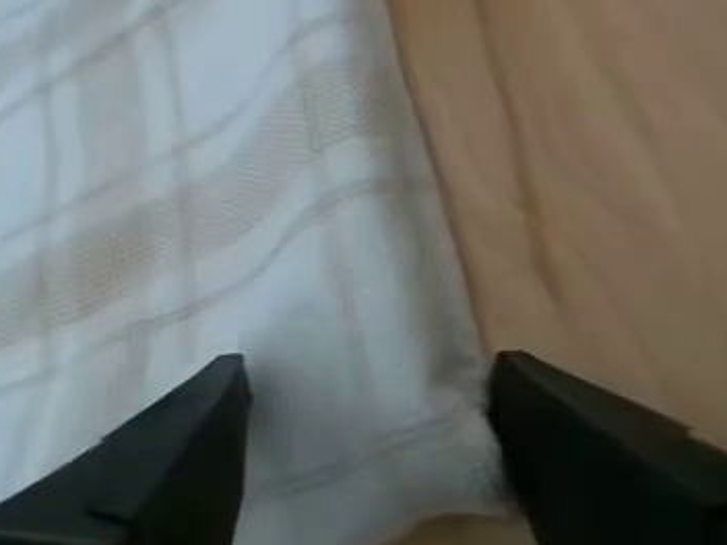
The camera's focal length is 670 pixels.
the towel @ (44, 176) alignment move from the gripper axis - left 3.0 inches, up 0.9 inches
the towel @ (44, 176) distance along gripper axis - 2.6 inches
